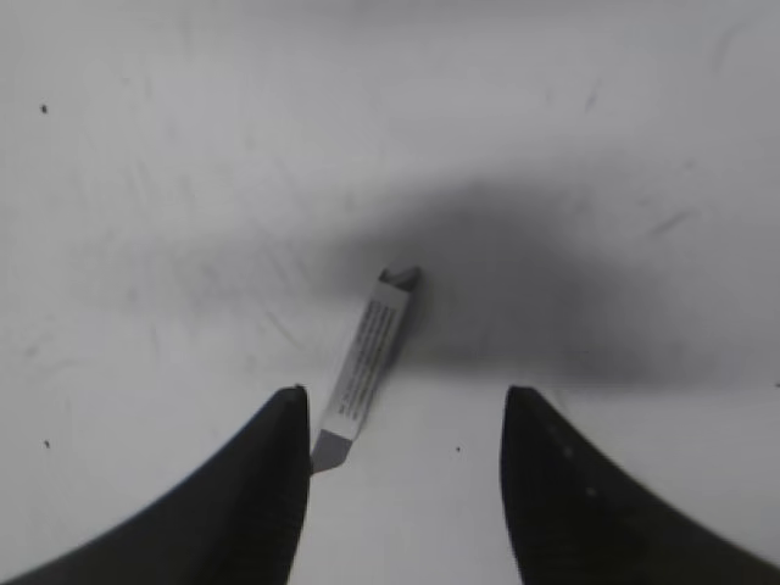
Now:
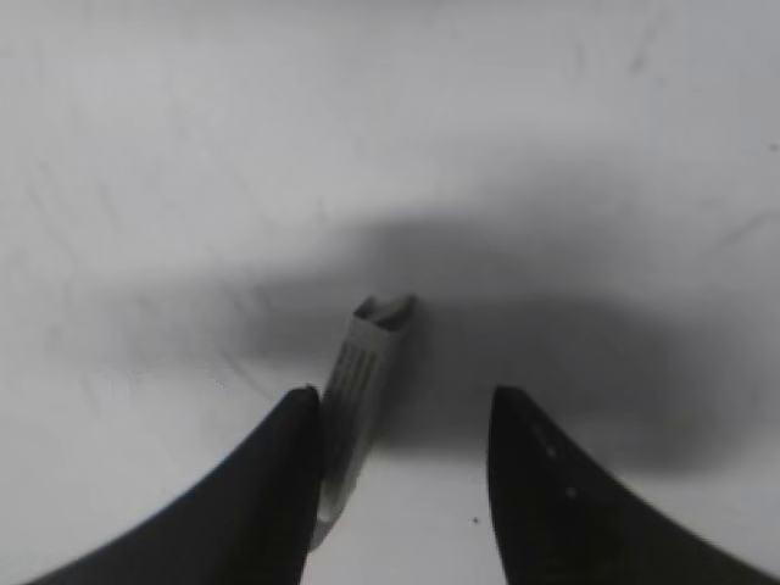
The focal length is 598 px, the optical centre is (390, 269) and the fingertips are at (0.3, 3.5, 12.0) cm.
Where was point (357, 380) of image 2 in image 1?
[381, 329]
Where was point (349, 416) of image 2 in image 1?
[373, 359]
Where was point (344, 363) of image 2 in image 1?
[370, 317]
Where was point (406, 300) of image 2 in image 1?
[413, 271]
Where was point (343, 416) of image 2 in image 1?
[368, 359]
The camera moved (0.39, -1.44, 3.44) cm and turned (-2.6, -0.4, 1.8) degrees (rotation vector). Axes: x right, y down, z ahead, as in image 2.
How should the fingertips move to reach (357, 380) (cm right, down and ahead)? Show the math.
In image 1: (381, 329)
Lens distortion: small
Without the rotation = (381, 329) rotated by (2.6, 0.4, -1.8) degrees = (387, 302)
Parallax in y = 302 - 380 = -78 px
Pixels from centre = 302 - 269 = 33 px
Depth = (focal length * move down - pixels from centre * move ahead) / parallax = (598 * (-1.44) - 33 * 3.44) / (-78) = (-861.12 - 113.52) / (-78) = -974.64 / (-78) = 12.5 cm
Right of the camera = (x - centre x) * depth / focal length = (357 - 390) * 12.5 / 598 = -0.7 cm
Down from the camera = (y - centre y) * depth / focal length = (380 - 269) * 12.5 / 598 = 2.3 cm
Offset = (right, down, depth) - fingertips = (-0.7, 2.3, 12.5) - (0.3, 3.5, 12.0) = (-1.0, -1.2, 0.5) cm
Between the fingers? maybe
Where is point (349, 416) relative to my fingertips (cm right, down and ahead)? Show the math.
In image 1: (373, 359)
Lens distortion: small
Without the rotation = (373, 359) rotated by (2.6, 0.4, -1.8) degrees = (380, 332)
Parallax in y = 332 - 416 = -84 px
Pixels from centre = 332 - 269 = 63 px
Depth = (focal length * move down - pixels from centre * move ahead) / parallax = (598 * (-1.44) - 63 * 3.44) / (-84) = (-861.12 - 216.72) / (-84) = -1077.84 / (-84) = 12.8 cm
Right of the camera = (x - centre x) * depth / focal length = (349 - 390) * 12.8 / 598 = -0.9 cm
Down from the camera = (y - centre y) * depth / focal length = (416 - 269) * 12.8 / 598 = 3.1 cm
Offset = (right, down, depth) - fingertips = (-0.9, 3.1, 12.8) - (0.3, 3.5, 12.0) = (-1.2, -0.4, 0.8) cm
Between the fingers? maybe
